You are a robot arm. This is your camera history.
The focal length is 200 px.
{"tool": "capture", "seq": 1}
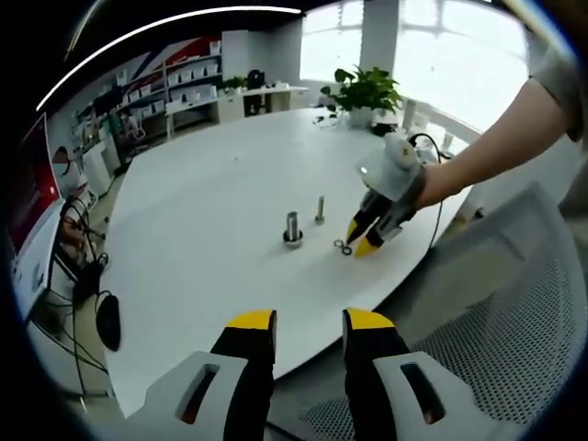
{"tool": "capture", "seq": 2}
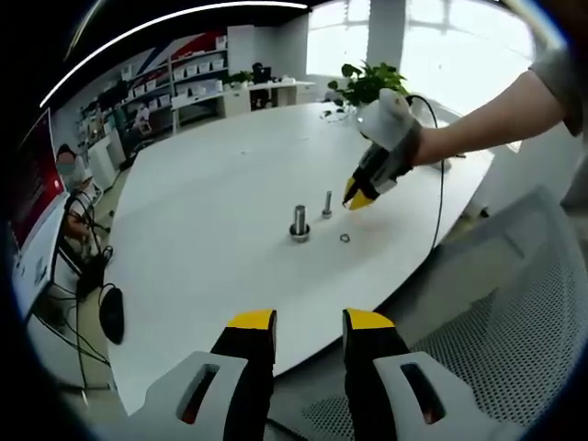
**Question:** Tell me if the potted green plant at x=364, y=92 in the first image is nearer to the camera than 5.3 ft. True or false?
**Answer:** True.

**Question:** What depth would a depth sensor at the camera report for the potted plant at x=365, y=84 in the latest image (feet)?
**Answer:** 2.4 ft.

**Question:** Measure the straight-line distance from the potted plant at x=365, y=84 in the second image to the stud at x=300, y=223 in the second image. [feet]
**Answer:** 2.8 ft.

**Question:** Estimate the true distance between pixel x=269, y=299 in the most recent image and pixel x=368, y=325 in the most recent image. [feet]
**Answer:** 0.7 ft.

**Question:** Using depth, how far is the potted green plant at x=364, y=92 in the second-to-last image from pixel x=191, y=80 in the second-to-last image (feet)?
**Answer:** 15.9 ft.

